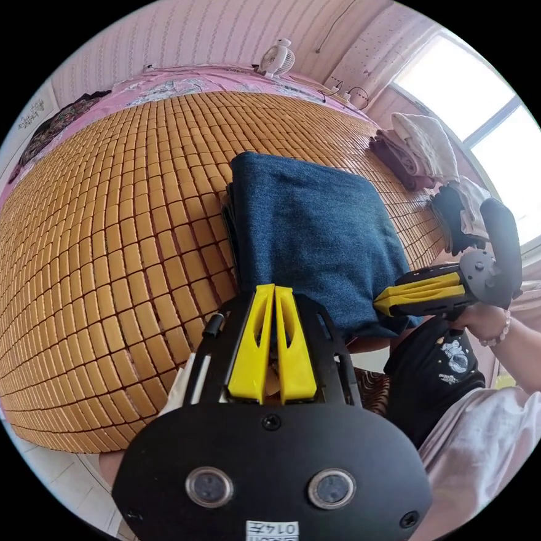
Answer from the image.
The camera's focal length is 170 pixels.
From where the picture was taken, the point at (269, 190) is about 8.1 in away.
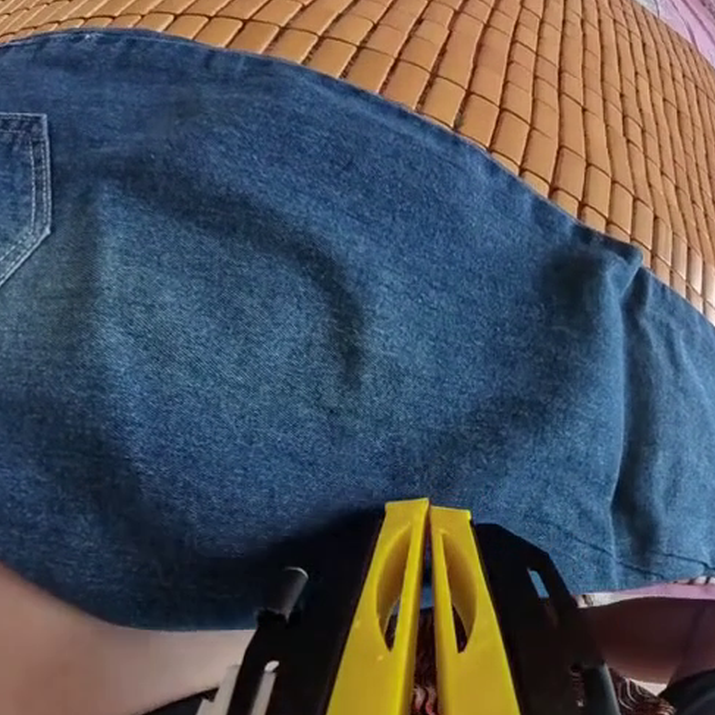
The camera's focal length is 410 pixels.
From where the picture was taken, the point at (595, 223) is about 11.0 in away.
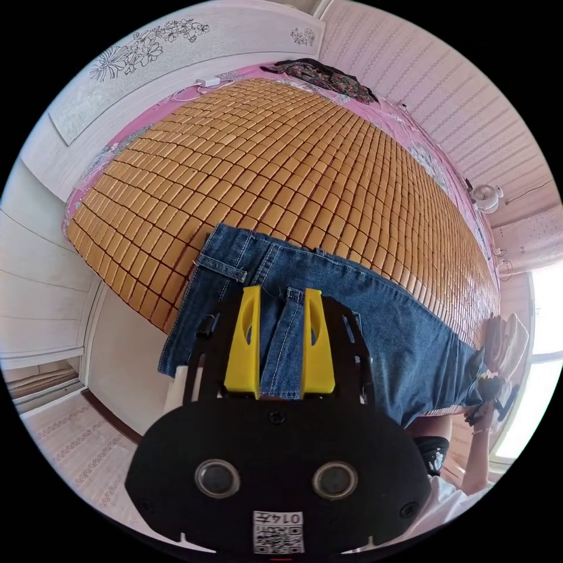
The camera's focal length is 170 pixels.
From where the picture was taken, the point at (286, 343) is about 8.7 in away.
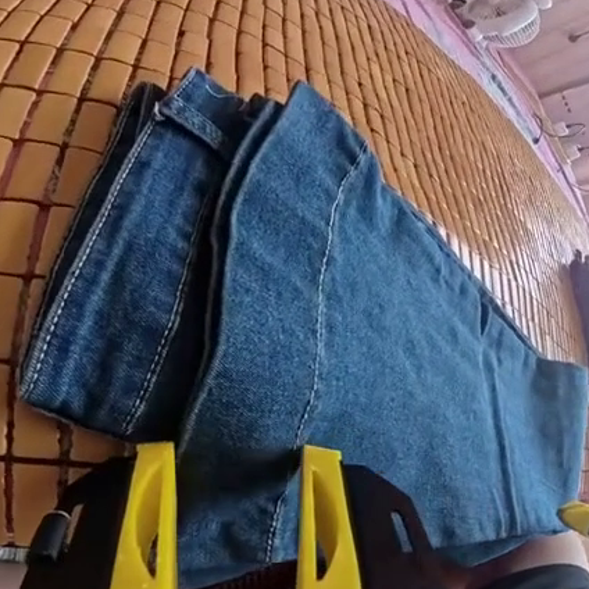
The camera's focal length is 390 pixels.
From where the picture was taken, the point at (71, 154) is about 8.2 in away.
